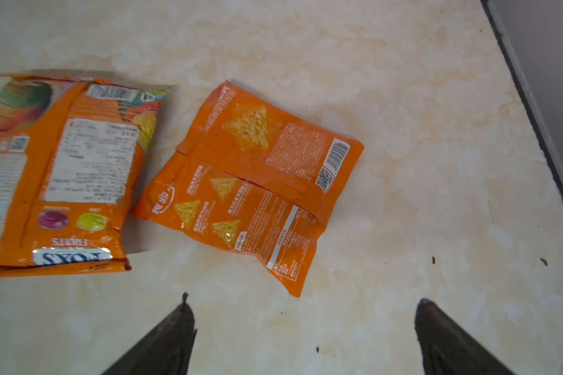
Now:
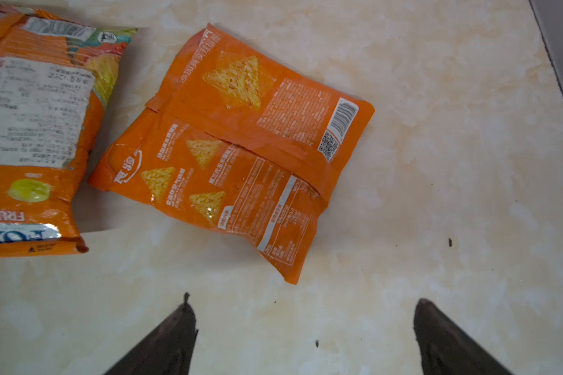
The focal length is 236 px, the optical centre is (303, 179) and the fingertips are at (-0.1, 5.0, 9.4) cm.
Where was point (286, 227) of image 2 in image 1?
[290, 248]
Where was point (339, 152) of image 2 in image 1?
[334, 184]
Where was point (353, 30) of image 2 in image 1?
[346, 79]
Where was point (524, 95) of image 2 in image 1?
[497, 128]
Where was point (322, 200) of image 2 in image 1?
[320, 225]
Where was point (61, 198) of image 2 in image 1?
[114, 227]
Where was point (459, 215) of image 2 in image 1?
[441, 235]
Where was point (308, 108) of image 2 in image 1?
[308, 147]
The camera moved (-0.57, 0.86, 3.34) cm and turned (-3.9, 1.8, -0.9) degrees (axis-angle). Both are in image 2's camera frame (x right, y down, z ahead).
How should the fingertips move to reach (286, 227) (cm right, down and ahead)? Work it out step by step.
Same point in image 1: (290, 248)
Lens distortion: small
Without the rotation = (290, 248) rotated by (3.9, -1.8, 0.9) degrees = (282, 231)
Disparity in x = 282 - 286 = -4 px, too small to triangulate
Depth by eye ≈ 14.5 cm
Right of the camera ≈ -1.0 cm
Down from the camera ≈ 2.7 cm
Offset = (right, down, depth) - fingertips = (-1.0, 2.7, 14.5) - (-0.1, 5.0, 9.4) = (-0.9, -2.3, 5.1) cm
Would closing now pinch that exact spot? no
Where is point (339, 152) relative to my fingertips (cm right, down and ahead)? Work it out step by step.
Same point in image 1: (334, 184)
Lens distortion: small, but non-square pixels can throw off triangulation
Depth by eye ≈ 16.9 cm
Right of the camera = (x - centre x) * depth / focal length = (339 - 303) * 16.9 / 236 = 2.6 cm
Down from the camera = (y - centre y) * depth / focal length = (152 - 179) * 16.9 / 236 = -1.9 cm
Offset = (right, down, depth) - fingertips = (2.6, -1.9, 16.9) - (-0.1, 5.0, 9.4) = (2.7, -6.9, 7.5) cm
Would closing now pinch that exact spot? no
